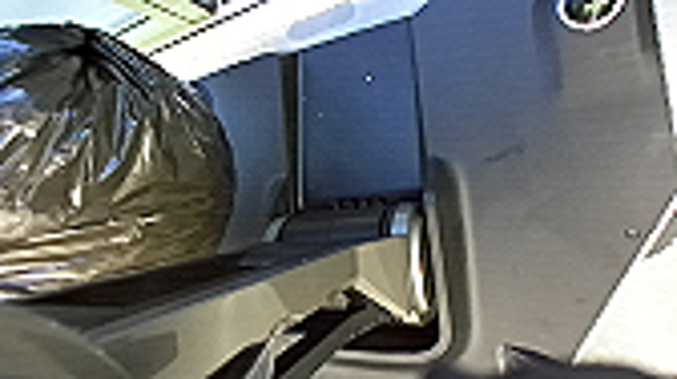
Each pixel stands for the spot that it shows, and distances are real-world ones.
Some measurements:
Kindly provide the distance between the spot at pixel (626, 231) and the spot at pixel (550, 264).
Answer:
From the spot at pixel (626, 231) to the spot at pixel (550, 264) it is 7.5 centimetres.
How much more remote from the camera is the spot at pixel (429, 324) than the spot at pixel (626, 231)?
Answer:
The front-to-back separation from the spot at pixel (626, 231) back to the spot at pixel (429, 324) is 7.4 centimetres.
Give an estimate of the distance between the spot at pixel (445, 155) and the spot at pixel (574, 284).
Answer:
Going straight from the spot at pixel (445, 155) to the spot at pixel (574, 284) covers 18.7 centimetres.
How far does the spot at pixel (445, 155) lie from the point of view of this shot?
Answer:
From where the picture was taken, the spot at pixel (445, 155) is about 41.8 centimetres away.
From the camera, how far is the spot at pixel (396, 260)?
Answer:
The spot at pixel (396, 260) has a depth from the camera of 35.1 centimetres.
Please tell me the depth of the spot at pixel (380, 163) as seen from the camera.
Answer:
The picture puts the spot at pixel (380, 163) at a depth of 49.3 centimetres.
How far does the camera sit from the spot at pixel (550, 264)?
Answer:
Along the camera's viewing axis, the spot at pixel (550, 264) is 38.2 centimetres out.
